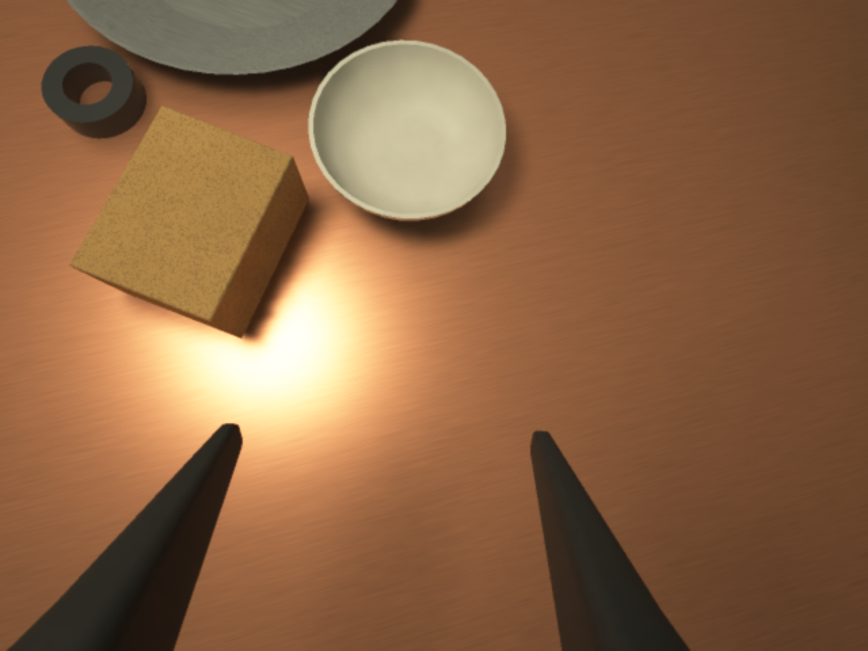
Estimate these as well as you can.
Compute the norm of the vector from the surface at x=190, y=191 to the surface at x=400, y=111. Approx. 6 in
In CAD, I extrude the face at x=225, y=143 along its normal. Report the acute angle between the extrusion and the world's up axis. Approx. 0 deg
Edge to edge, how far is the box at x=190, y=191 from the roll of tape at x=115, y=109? Approx. 2 in
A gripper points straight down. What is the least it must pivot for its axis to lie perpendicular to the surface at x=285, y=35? Approx. 19 deg
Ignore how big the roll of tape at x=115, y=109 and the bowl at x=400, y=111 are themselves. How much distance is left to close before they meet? Approx. 5 in
